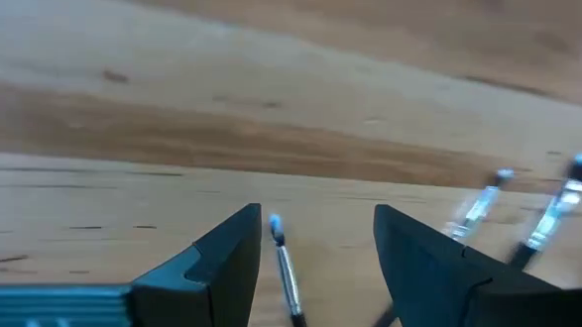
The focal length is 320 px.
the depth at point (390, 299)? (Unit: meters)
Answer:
0.17 m.
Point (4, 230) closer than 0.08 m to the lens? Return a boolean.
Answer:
False
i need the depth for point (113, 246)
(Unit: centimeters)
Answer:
11 cm.
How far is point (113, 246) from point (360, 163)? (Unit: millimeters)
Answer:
94 mm.
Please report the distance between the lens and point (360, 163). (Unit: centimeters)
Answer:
12 cm.
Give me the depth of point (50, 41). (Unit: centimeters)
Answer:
8 cm.
